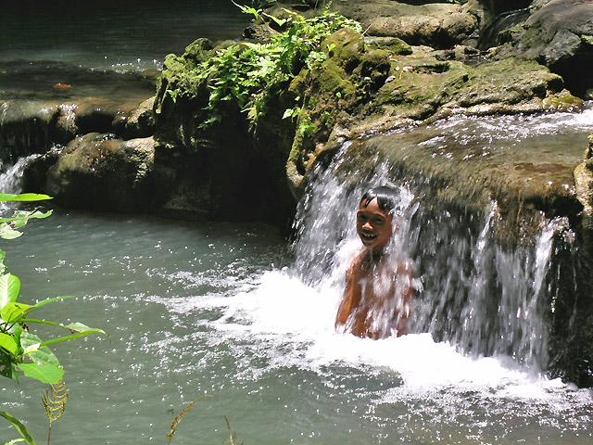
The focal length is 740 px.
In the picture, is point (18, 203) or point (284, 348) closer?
point (284, 348)

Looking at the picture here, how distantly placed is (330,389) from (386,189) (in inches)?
61.2

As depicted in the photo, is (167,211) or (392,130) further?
(167,211)

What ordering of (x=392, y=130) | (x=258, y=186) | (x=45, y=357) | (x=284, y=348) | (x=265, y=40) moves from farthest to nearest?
(x=265, y=40), (x=258, y=186), (x=392, y=130), (x=284, y=348), (x=45, y=357)

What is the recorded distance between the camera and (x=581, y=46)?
729cm

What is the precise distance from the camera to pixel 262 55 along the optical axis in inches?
323

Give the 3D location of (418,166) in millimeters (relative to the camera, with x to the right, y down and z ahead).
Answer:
(934, -430, 5684)

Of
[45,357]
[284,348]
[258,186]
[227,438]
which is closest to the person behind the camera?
[45,357]

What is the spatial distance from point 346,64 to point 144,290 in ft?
9.42

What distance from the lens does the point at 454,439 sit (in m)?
3.83

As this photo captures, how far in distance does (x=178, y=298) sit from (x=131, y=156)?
3120 mm

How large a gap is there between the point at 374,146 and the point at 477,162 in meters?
1.23

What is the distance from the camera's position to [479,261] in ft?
16.5

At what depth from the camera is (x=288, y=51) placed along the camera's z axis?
7.45m

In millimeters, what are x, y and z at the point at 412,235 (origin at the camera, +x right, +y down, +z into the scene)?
(869, 100, 5543)

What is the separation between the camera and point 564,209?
4492 mm

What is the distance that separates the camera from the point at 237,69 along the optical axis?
808cm

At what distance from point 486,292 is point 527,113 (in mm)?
2222

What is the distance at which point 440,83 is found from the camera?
6859 mm

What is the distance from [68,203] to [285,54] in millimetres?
3503

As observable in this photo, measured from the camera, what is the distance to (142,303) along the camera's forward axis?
6133mm

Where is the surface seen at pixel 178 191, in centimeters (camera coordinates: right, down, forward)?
(-138, -36, 866)

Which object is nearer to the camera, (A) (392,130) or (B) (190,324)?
(B) (190,324)
